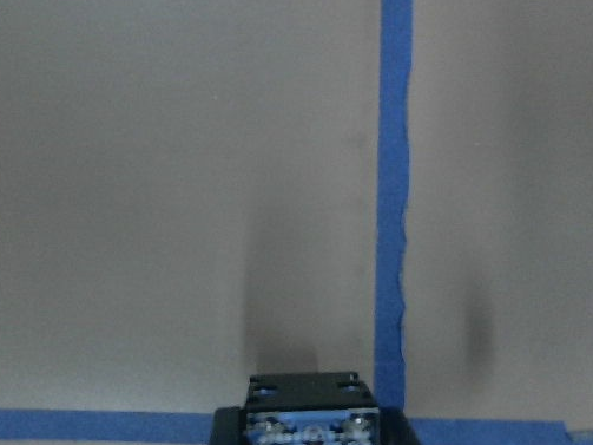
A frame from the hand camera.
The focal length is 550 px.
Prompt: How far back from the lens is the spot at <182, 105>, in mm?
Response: ~174 millimeters.

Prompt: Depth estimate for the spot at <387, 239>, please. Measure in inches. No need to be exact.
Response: ~7 inches.

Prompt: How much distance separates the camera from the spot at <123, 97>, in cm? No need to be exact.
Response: ~17 centimeters.

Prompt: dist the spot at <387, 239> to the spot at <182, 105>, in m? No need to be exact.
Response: ~0.08 meters.

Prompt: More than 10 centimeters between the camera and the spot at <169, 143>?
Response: Yes.

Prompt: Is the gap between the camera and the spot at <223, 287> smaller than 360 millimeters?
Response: Yes.

